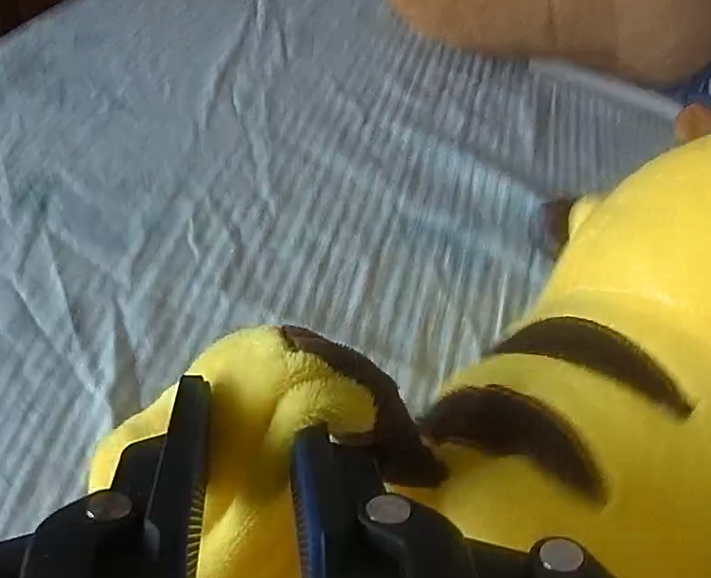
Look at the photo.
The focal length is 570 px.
Prompt: Estimate how far the spot at (366, 180) lies from the spot at (491, 321) in the physical scene.
Response: The distance is about 11.4 centimetres.

Prompt: Between the blue-sheeted bed located at (21, 201) and the spot at (573, 124), how far is it?
Response: approx 39.7 centimetres

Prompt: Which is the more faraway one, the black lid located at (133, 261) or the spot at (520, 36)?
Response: I don't see a black lid.

Prompt: Find the yellow Pikachu plush and give the pixel.
Response: (701, 313)

Prompt: how much deeper in the frame is the spot at (3, 369) than the spot at (270, 445)
Response: I'd say 12.7 centimetres.

